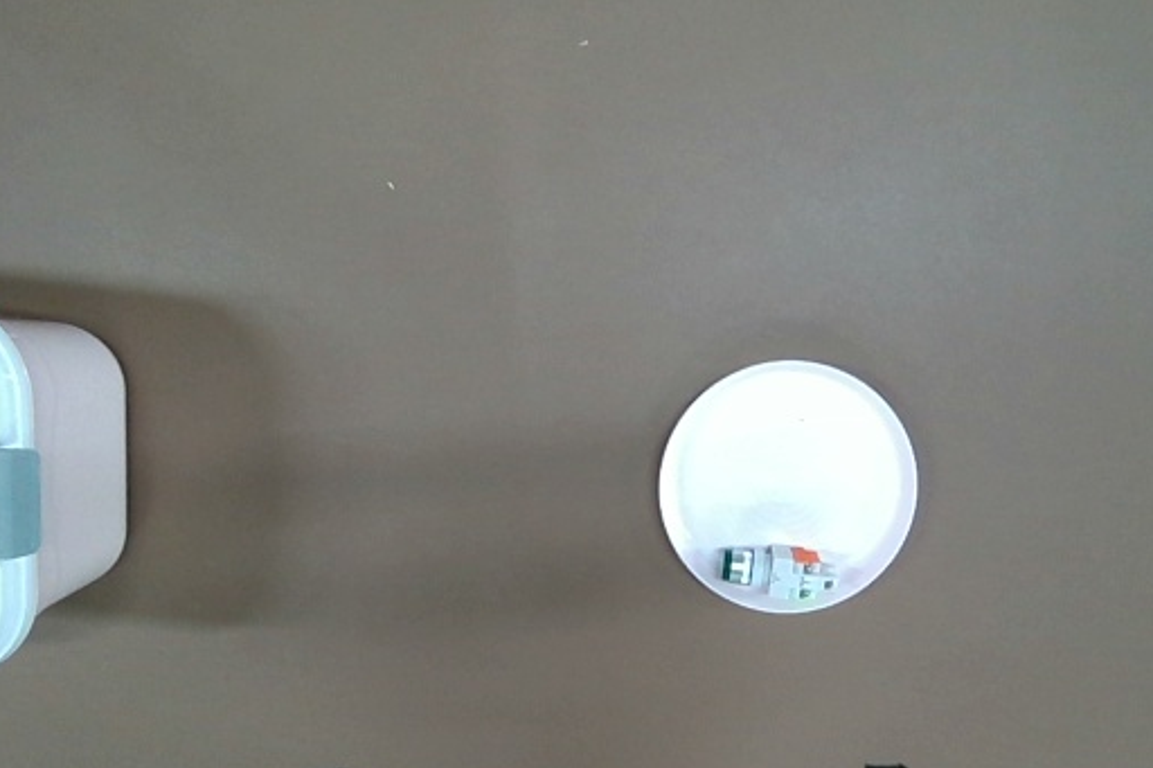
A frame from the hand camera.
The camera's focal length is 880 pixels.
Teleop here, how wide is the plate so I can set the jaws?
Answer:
18.4 cm
